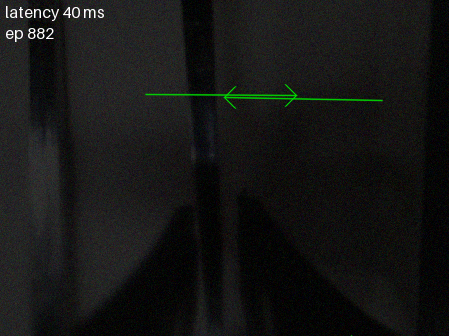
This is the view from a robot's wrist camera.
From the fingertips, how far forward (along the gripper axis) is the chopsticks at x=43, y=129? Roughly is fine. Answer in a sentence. Counting only the direction the gripper points, the chopsticks at x=43, y=129 are ahead of the jaw tips by 31 mm.
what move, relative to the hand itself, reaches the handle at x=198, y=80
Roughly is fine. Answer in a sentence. Relative to the jaws and in their own frame, the handle at x=198, y=80 is 5 mm to the left, 42 mm up and 7 mm back.
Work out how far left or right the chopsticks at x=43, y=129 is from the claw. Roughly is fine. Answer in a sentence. Relative to the jaws, the side-to-side position of the chopsticks at x=43, y=129 is 52 mm to the left.
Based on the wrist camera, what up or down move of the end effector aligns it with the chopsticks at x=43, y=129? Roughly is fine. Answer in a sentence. The gripper-frame vertical offset from the gripper line to the chopsticks at x=43, y=129 comes out to 16 mm up.
